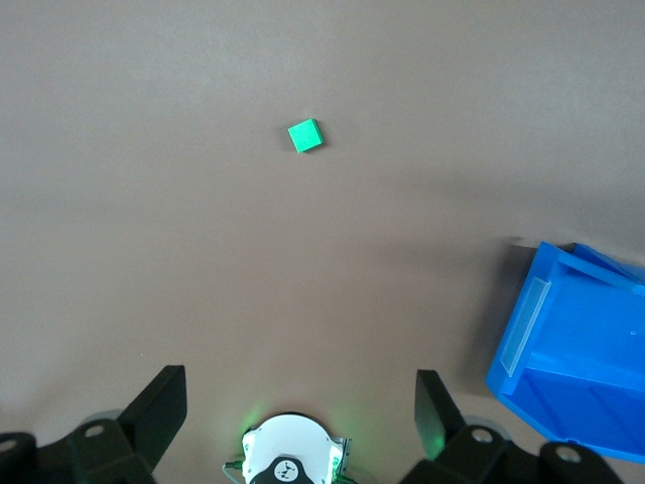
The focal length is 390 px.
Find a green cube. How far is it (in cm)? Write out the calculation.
Position in the image: (305, 133)
Edge pixels: (292, 141), (318, 130)
Apparent size = √((318 - 292)² + (141 - 130)²) = 28 px
Physical size ≈ 3.8 cm
Depth = focal length × physical size / apparent size = 390 × 3.8 / 28 = 52.9 cm
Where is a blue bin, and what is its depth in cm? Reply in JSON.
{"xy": [567, 370], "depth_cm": 62.7}
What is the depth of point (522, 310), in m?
0.559
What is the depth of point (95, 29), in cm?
52.8
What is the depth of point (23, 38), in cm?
54.0
